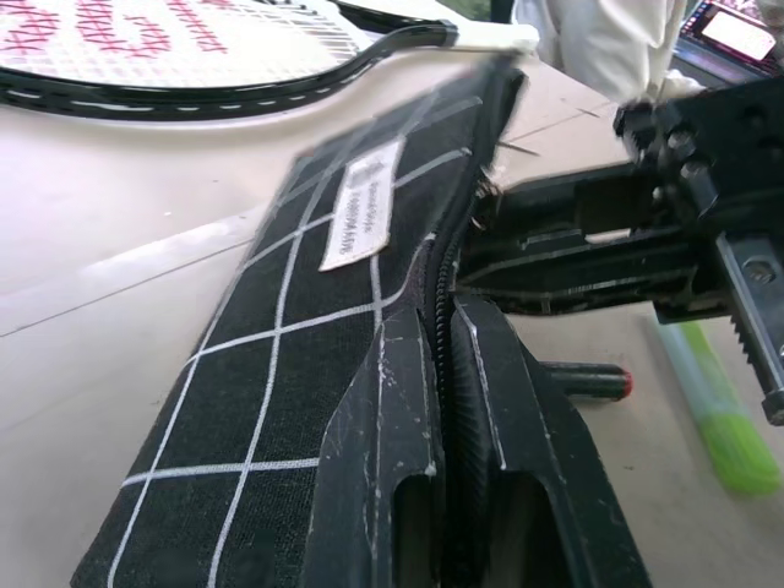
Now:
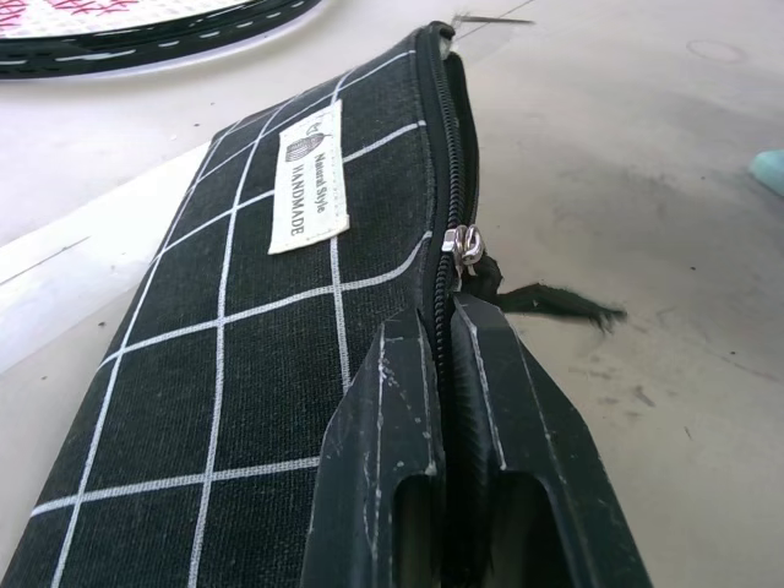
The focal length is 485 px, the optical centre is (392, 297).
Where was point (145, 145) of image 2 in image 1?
[136, 215]
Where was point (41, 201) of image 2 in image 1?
[13, 261]
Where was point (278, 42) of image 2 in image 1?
[295, 123]
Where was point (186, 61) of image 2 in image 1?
[201, 125]
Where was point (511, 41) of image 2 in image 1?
[515, 172]
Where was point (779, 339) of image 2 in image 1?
[692, 566]
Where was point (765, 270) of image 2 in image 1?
[693, 482]
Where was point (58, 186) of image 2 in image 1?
[36, 247]
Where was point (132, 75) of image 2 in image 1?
[144, 128]
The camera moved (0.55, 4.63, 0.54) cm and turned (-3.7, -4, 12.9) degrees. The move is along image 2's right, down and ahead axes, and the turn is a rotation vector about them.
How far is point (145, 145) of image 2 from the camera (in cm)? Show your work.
Same point in image 1: (136, 215)
Lens distortion: small
With the camera's turn undone = (136, 215) rotated by (3.7, 4, -12.9) degrees = (161, 240)
Shift in y = 240 - 145 = 95 px
Pixels from centre = 240 - 297 = -57 px
Depth = (focal length * move down - pixels from centre * move ahead) / shift = (485 * 4.63 - (-57) * 0.54) / 95 = (2245.55 - (-30.78)) / 95 = 2276.33 / 95 = 24.0 cm
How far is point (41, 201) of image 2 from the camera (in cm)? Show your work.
Same point in image 1: (13, 261)
Lens distortion: small
With the camera's turn undone = (13, 261) rotated by (3.7, 4, -12.9) degrees = (62, 310)
Shift in y = 310 - 201 = 109 px
Pixels from centre = 310 - 297 = 13 px
Depth = (focal length * move down - pixels from centre * move ahead) / shift = (485 * 4.63 - 13 * 0.54) / 109 = (2245.55 - 7.02) / 109 = 2238.53 / 109 = 20.5 cm
